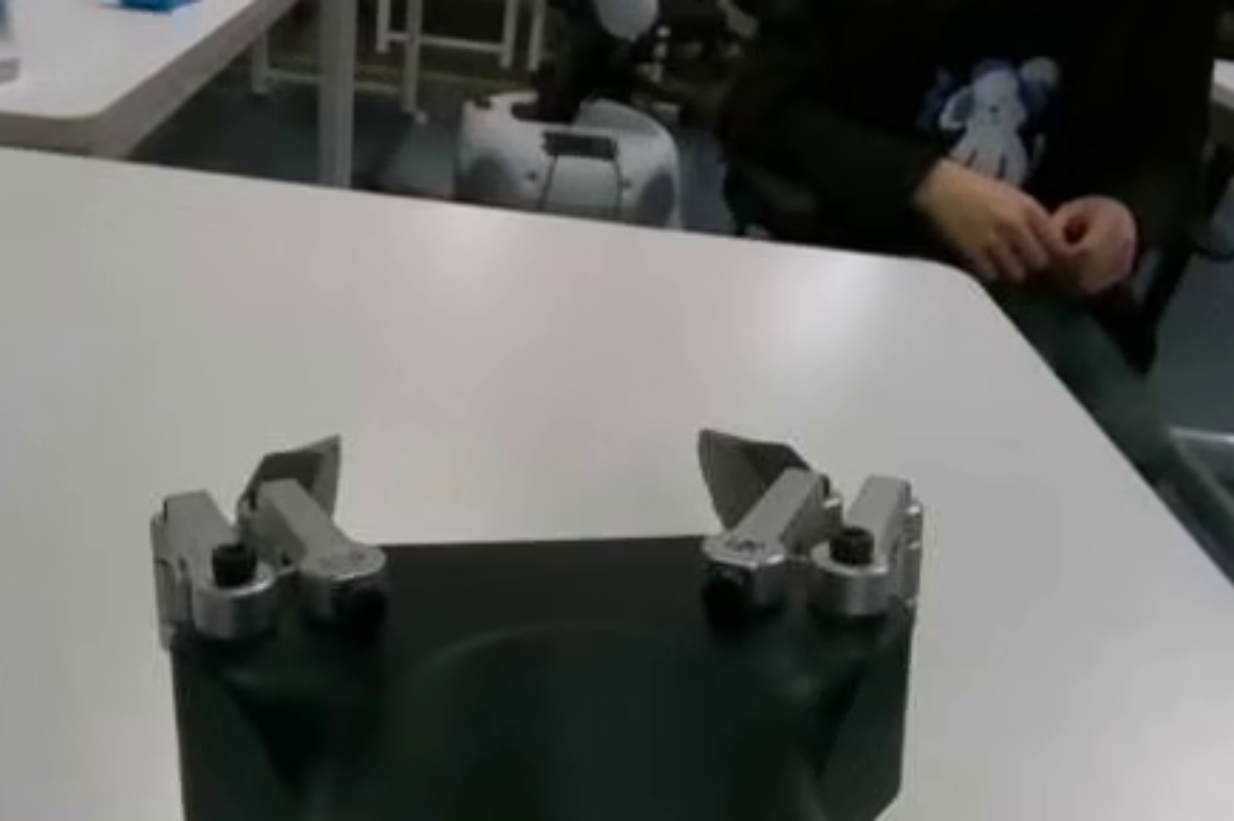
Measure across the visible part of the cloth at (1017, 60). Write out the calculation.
True size ≈ 48.4 cm
Edge pixels: (759, 35), (1210, 80)
Size in pixels = √((1210 − 759)² + (80 − 35)²) = 453 px
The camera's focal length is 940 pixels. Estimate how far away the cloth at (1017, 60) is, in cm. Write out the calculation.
Depth = focal length × true size / size in pixels = 940 × 48.4 / 453 = 100.4 cm
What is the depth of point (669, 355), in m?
0.470
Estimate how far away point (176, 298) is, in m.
0.455
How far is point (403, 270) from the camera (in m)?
0.507
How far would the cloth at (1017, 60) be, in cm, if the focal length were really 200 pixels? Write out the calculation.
Depth = focal length × true size / size in pixels = 200 × 48.4 / 453 = 21.4 cm
